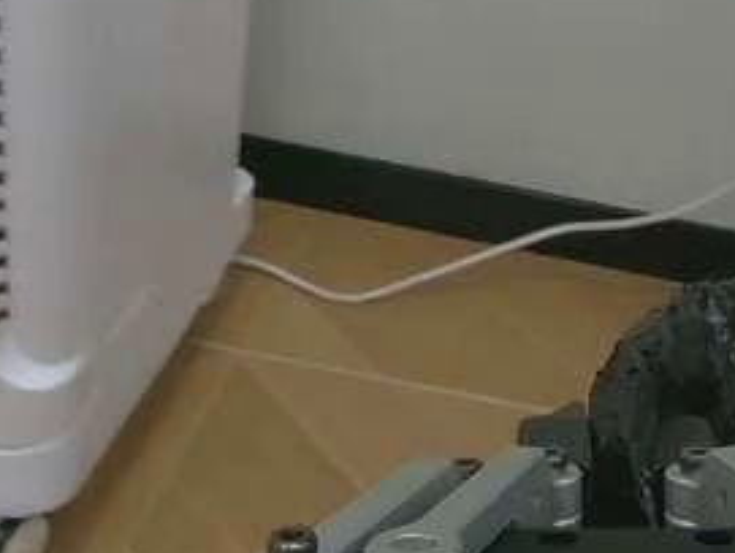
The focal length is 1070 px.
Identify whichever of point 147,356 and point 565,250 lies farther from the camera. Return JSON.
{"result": "point 565,250"}
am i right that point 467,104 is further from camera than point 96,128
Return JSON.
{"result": true}
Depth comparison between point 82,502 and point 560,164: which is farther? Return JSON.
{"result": "point 560,164"}
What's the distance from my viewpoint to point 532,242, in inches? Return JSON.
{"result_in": 38.8}
